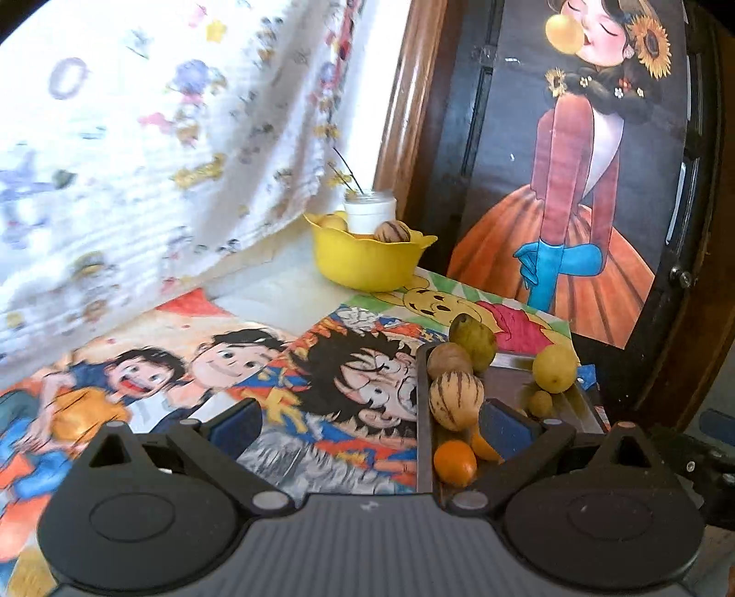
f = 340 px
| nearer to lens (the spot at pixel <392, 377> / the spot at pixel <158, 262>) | the spot at pixel <158, 262> |
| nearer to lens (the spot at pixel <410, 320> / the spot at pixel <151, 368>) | the spot at pixel <151, 368> |
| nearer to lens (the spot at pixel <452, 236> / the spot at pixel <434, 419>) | the spot at pixel <434, 419> |
